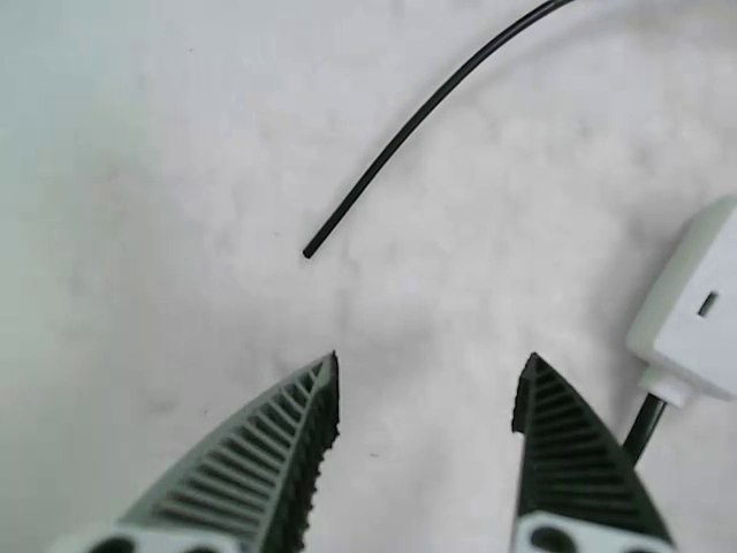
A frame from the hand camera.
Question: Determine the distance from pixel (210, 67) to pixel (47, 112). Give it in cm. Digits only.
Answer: 6

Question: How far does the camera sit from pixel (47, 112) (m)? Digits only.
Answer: 0.17

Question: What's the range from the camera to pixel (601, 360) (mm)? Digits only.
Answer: 141

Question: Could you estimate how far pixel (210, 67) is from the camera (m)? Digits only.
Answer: 0.16

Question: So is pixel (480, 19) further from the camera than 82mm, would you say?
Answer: yes

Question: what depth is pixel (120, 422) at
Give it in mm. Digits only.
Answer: 161

